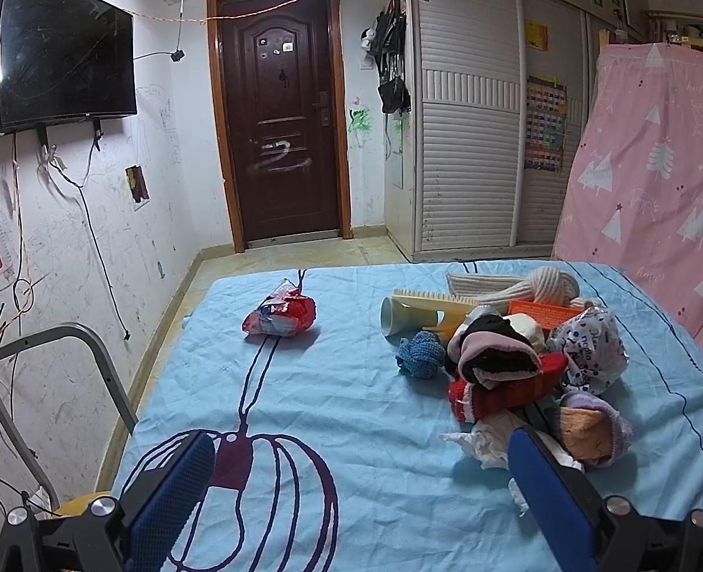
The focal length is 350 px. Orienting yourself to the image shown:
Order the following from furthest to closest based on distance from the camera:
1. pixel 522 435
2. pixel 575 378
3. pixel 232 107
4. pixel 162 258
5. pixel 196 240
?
pixel 196 240 → pixel 232 107 → pixel 162 258 → pixel 575 378 → pixel 522 435

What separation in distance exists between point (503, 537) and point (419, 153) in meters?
1.988

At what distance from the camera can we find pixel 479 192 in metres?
2.054

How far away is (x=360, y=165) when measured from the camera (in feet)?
8.098

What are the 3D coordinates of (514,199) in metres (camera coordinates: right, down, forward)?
(1.061, -0.601, 2.108)

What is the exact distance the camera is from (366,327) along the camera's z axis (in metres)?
0.324

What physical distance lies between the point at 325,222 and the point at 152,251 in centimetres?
136.0

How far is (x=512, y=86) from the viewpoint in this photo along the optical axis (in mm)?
1759

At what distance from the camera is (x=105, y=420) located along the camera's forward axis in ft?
3.100

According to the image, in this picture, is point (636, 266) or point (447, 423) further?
point (636, 266)

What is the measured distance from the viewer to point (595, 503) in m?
0.058

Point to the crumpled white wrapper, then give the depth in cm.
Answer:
[590,340], 20.4 cm

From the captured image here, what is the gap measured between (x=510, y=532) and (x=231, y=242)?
2.655m

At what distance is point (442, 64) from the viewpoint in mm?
1662

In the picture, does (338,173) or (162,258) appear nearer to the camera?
(162,258)

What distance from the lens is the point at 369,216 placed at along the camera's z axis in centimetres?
267.3

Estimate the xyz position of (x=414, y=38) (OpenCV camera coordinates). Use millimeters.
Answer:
(332, -1385, 1573)

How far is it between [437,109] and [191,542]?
2.087 meters
